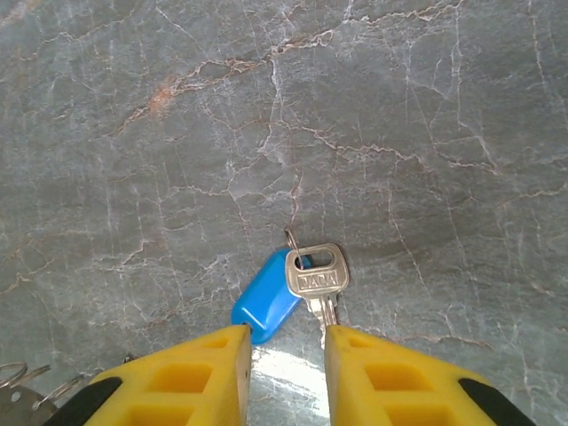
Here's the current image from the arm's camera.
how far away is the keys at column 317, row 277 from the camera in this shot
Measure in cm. 14
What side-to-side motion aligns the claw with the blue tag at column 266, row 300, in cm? left: 1
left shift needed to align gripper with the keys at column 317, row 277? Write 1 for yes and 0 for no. 0
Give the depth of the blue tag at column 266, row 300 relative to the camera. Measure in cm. 15
